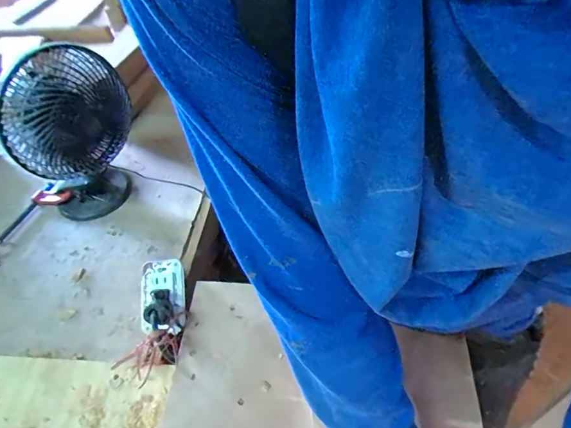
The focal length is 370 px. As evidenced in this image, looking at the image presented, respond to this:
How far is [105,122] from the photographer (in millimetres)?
636

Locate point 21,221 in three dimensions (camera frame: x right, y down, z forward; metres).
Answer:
(-0.506, 0.014, 0.703)

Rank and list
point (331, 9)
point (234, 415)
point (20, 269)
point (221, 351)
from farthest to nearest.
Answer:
point (20, 269), point (221, 351), point (234, 415), point (331, 9)

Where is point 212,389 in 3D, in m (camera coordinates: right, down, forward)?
(-0.098, 0.235, 0.487)

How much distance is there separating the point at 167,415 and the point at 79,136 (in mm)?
443

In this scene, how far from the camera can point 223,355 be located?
519 millimetres

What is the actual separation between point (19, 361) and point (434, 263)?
59.9 cm

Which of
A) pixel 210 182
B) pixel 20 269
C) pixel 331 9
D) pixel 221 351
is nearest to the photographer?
pixel 331 9

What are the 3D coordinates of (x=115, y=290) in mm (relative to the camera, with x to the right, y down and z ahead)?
(-289, 130, 622)

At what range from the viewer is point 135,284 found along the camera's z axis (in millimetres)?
625

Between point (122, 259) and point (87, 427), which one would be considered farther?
point (122, 259)

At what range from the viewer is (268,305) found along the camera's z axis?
0.287 metres

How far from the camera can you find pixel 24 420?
1.571 feet

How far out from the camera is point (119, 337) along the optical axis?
0.564 m

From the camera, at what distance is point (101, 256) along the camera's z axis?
66.1cm

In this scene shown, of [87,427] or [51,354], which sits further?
[51,354]

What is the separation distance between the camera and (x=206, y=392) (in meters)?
0.485

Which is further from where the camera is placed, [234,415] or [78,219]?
[78,219]

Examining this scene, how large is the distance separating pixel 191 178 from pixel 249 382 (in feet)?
1.499

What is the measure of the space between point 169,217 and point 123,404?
343mm

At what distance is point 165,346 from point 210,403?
9.6 centimetres

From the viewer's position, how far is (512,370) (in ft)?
2.002

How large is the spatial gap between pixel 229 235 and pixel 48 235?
58.5 cm
